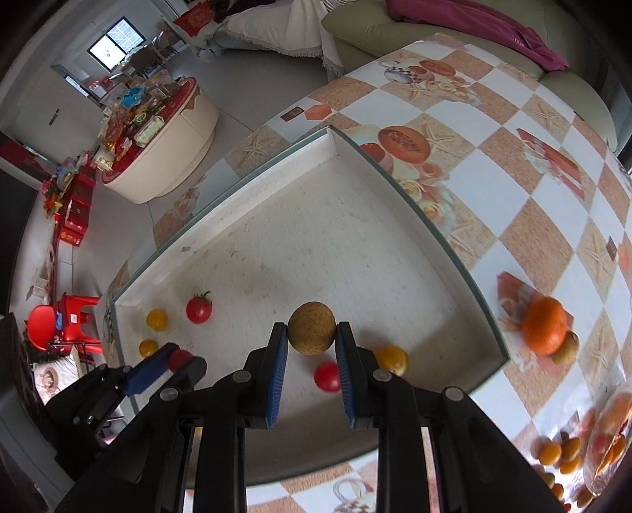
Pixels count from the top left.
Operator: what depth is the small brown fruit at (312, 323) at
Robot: Around 11.0 cm.
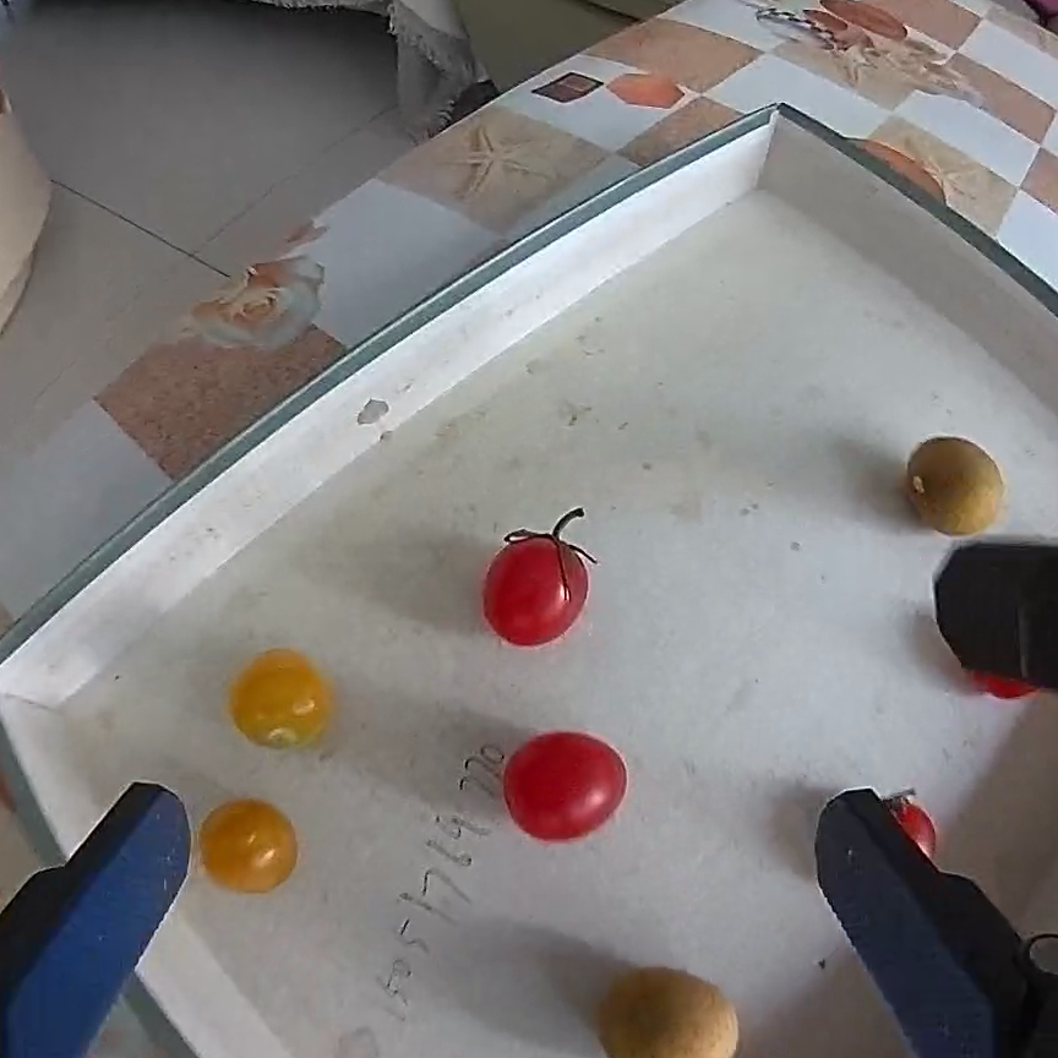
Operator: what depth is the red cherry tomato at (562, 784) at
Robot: Around 13.9 cm.
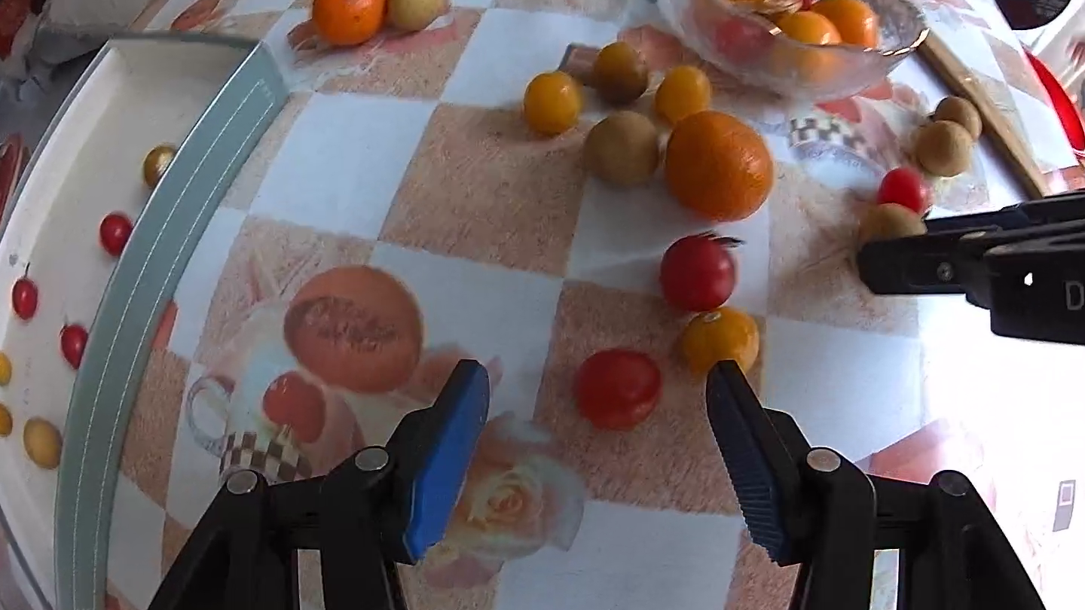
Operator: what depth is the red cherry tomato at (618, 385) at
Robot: Around 11.4 cm.
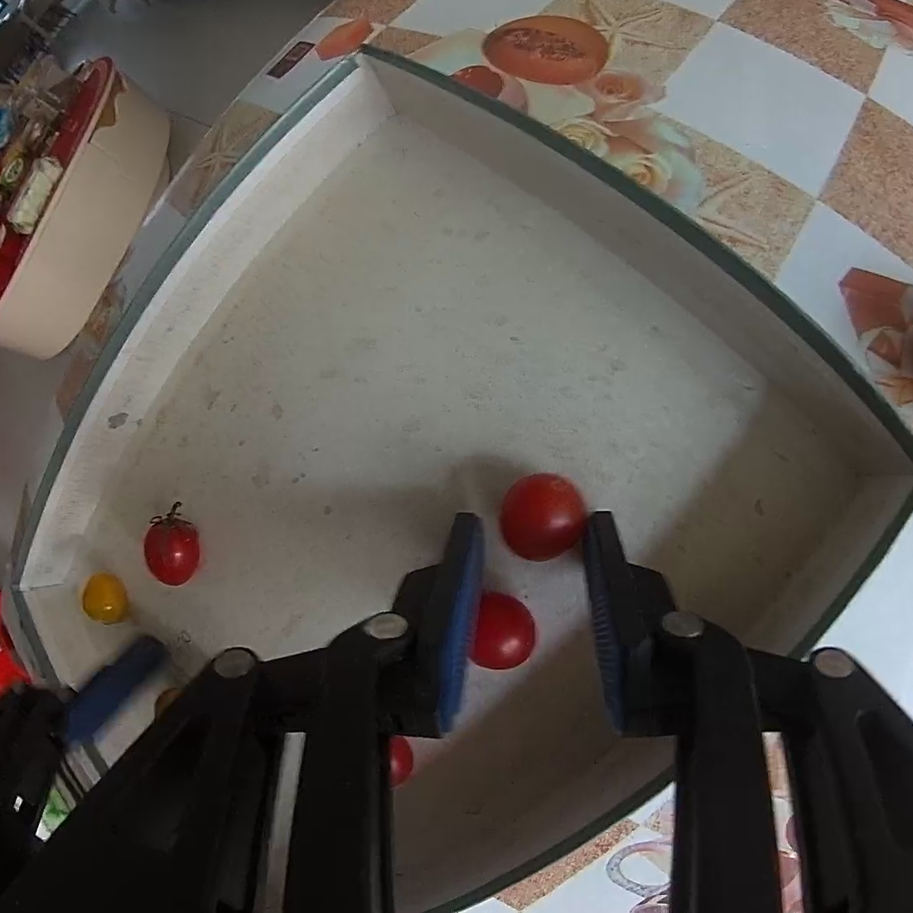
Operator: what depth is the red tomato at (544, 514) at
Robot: Around 11.4 cm.
